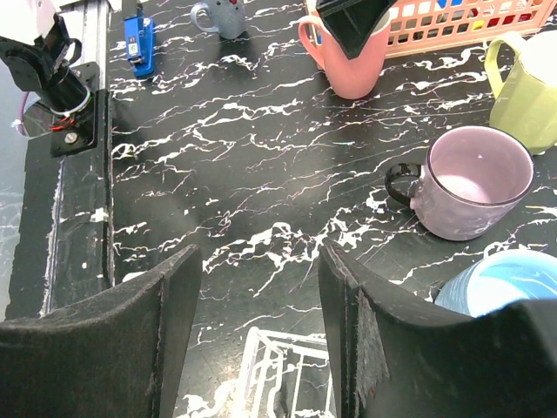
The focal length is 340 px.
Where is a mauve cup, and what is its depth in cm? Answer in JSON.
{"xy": [476, 173], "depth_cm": 35.1}
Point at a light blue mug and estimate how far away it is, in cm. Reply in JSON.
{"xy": [509, 276], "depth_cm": 29.3}
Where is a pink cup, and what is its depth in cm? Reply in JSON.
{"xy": [352, 77], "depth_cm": 43.2}
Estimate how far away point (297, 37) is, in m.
0.554
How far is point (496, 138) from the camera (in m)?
0.316
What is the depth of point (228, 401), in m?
0.321
